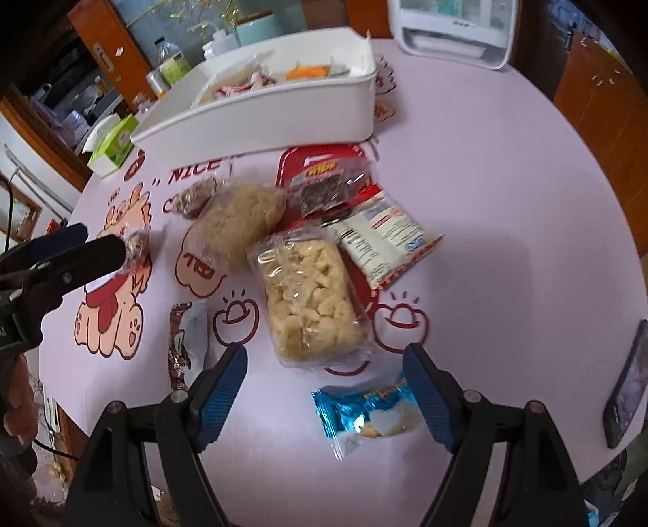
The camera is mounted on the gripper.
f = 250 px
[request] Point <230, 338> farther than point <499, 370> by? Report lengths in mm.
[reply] 44
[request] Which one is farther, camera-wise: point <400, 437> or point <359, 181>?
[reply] point <359, 181>
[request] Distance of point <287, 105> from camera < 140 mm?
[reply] no
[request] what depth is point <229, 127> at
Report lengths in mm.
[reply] 217
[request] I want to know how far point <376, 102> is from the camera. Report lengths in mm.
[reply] 266
